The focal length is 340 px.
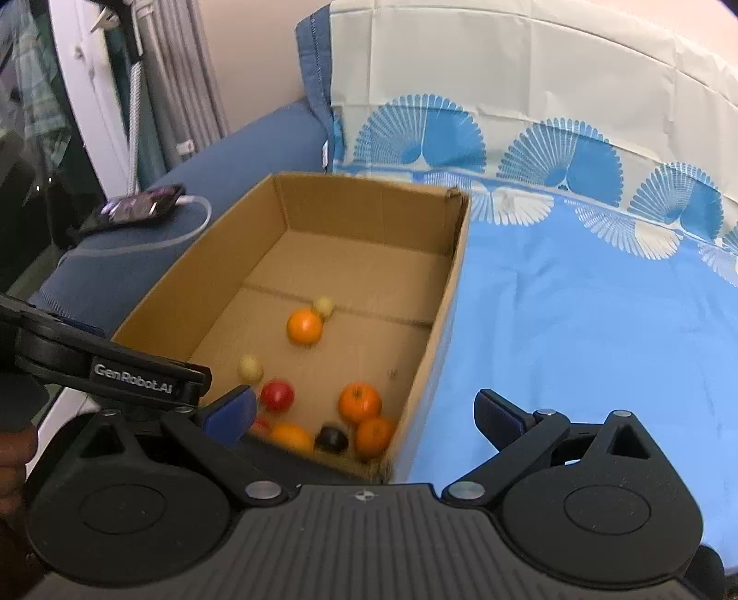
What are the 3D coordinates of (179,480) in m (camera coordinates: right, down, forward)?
(-0.037, 0.034, 0.055)

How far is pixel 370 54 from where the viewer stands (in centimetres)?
55.0

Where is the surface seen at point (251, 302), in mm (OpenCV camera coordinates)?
(-149, -9, 431)

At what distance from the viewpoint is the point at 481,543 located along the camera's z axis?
42mm

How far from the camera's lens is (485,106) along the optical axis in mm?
544

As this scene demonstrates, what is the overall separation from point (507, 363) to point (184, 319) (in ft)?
1.229

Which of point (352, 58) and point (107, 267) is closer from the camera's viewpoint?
point (107, 267)

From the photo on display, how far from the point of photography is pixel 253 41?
0.730m

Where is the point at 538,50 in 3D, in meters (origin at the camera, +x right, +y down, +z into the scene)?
(0.317, -0.477, 0.442)

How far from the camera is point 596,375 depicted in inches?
13.35

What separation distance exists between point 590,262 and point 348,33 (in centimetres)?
63.0

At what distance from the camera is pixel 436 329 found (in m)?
0.250

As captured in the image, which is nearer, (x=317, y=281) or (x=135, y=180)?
(x=317, y=281)

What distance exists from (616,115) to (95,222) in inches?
34.90

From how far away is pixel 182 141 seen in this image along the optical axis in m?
0.737

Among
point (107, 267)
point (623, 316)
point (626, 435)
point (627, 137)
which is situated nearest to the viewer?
point (626, 435)

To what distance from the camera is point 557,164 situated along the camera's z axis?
0.556m

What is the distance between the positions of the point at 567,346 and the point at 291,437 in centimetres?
33.2

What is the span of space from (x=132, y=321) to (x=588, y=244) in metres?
0.658

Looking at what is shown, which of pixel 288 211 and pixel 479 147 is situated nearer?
pixel 288 211

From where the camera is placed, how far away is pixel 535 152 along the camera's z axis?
1.836 feet

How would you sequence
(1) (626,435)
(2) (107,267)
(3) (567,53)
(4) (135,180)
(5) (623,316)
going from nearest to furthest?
1. (1) (626,435)
2. (2) (107,267)
3. (5) (623,316)
4. (3) (567,53)
5. (4) (135,180)

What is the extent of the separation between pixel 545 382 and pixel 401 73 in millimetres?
596
